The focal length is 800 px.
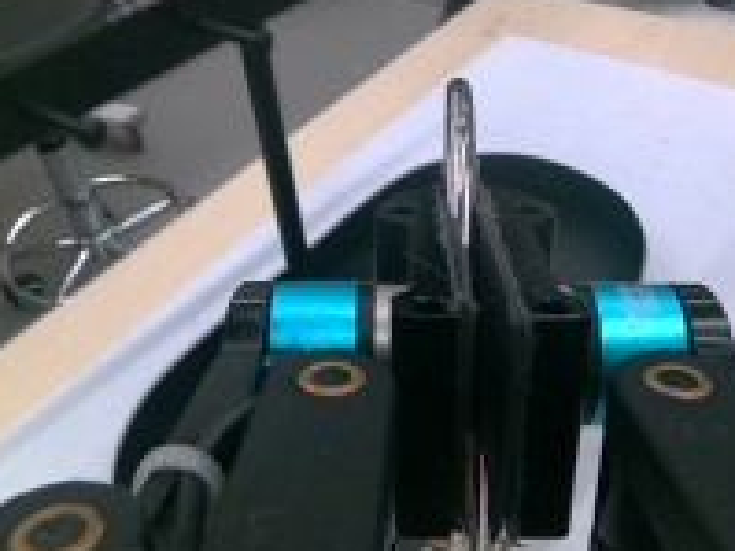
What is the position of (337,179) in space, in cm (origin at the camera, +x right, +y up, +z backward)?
(-1.9, 6.2, -51.5)

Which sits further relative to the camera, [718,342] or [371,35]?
[371,35]

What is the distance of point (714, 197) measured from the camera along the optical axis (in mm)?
454

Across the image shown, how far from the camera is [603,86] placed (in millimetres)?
556

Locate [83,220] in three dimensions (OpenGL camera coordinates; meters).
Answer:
(-0.477, 0.094, -1.356)

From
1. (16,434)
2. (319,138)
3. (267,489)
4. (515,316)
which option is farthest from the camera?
(319,138)

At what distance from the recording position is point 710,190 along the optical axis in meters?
0.460

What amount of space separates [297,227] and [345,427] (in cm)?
31.6

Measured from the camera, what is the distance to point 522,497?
0.087m

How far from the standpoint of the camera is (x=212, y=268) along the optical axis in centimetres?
48.5

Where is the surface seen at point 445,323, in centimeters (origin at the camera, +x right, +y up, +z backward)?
(0.8, -0.5, -8.4)

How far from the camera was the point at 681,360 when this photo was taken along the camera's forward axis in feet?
0.251

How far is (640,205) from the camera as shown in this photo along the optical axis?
1.504 feet

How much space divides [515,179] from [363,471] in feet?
1.341

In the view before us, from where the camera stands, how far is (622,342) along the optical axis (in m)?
0.086

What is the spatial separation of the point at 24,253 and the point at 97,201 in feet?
0.879

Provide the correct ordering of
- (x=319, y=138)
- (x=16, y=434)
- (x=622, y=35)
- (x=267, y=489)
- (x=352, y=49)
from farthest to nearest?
(x=352, y=49)
(x=622, y=35)
(x=319, y=138)
(x=16, y=434)
(x=267, y=489)

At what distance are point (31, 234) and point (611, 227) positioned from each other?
1.376 meters

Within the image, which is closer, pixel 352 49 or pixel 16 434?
pixel 16 434

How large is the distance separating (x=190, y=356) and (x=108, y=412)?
5.9cm

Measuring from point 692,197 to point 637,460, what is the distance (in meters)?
0.424

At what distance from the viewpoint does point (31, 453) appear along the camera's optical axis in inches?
15.16

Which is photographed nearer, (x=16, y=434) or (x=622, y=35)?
(x=16, y=434)
